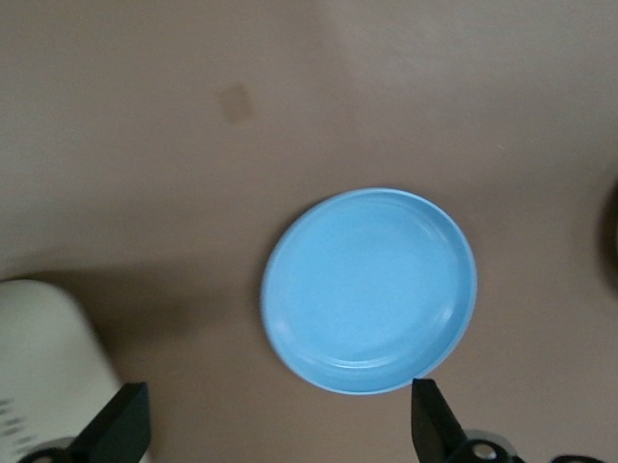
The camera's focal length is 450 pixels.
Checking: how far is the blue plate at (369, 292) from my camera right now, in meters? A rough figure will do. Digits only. 0.42
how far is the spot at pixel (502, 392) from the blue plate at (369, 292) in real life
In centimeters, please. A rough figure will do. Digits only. 20
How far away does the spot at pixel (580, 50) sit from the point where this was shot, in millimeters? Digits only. 408
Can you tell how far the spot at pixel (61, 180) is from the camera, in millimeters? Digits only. 361
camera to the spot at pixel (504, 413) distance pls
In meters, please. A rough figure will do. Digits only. 0.49
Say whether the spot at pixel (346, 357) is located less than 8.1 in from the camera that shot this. no
